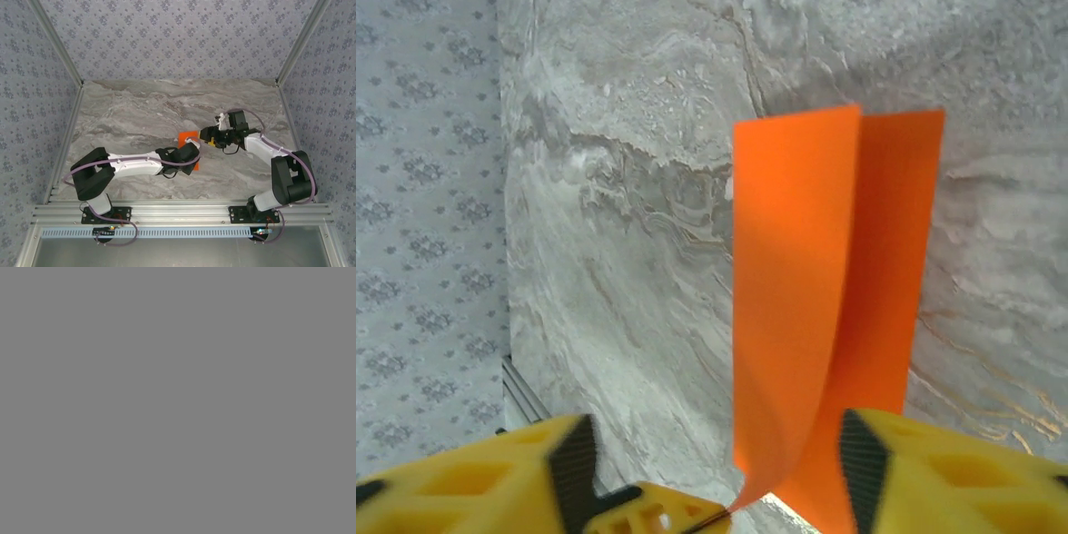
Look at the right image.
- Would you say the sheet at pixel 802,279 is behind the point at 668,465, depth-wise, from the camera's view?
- no
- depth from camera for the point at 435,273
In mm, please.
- 664 mm
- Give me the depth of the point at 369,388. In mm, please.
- 639 mm
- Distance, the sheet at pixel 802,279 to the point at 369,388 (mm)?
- 734 mm
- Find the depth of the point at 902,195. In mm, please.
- 157 mm
